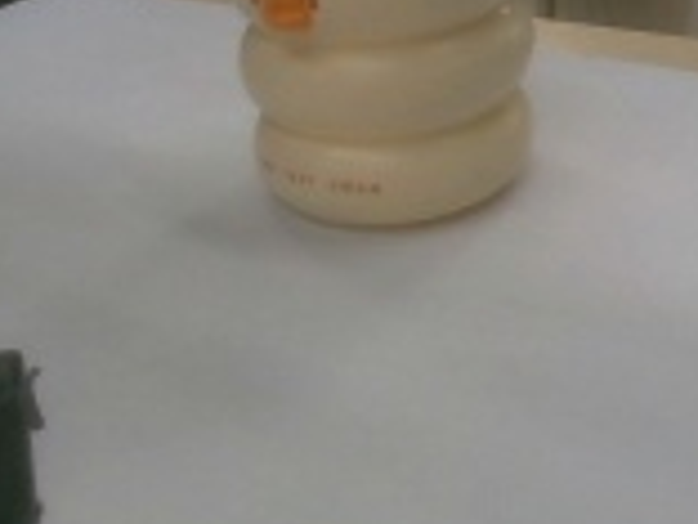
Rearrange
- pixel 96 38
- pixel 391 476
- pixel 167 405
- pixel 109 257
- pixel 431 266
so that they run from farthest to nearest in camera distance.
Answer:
pixel 96 38 > pixel 109 257 > pixel 431 266 > pixel 167 405 > pixel 391 476

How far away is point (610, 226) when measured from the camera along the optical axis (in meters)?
0.331

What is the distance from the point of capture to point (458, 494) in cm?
23.0

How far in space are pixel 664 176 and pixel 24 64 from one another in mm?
361

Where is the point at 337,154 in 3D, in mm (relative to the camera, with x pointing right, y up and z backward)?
(-4, 35, -328)

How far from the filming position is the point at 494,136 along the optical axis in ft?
1.099

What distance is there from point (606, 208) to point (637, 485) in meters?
0.136

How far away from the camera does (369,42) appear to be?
0.307 meters

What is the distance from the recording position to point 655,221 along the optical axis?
1.084 feet

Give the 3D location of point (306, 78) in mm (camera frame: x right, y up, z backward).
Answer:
(-14, 58, -317)

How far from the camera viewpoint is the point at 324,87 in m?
0.315

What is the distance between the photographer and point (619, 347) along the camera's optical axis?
0.273m

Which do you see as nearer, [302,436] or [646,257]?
[302,436]

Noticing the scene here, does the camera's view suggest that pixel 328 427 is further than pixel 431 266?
No

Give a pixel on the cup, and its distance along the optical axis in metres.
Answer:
(391, 51), 0.310 metres

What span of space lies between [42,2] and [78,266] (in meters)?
0.376

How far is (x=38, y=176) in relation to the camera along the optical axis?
417mm

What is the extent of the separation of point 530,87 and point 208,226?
0.167 meters
